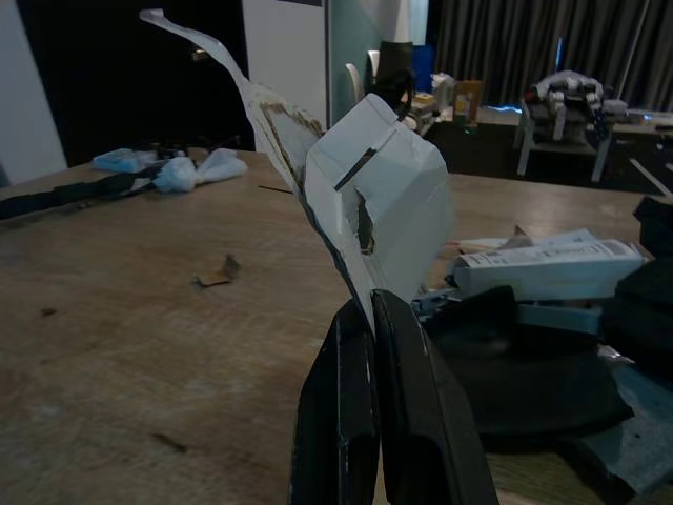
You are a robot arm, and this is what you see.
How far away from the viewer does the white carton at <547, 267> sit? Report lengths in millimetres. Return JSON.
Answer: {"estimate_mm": 274}
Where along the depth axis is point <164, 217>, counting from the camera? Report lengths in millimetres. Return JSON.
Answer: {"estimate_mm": 486}
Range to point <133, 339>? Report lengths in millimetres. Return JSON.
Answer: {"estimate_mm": 283}
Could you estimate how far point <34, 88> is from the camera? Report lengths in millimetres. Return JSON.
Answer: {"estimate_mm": 912}
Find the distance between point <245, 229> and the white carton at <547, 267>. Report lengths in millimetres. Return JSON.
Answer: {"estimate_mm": 291}
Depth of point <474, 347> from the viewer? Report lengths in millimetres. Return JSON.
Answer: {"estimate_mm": 252}
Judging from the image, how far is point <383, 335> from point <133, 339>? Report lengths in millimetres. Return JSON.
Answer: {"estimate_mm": 250}
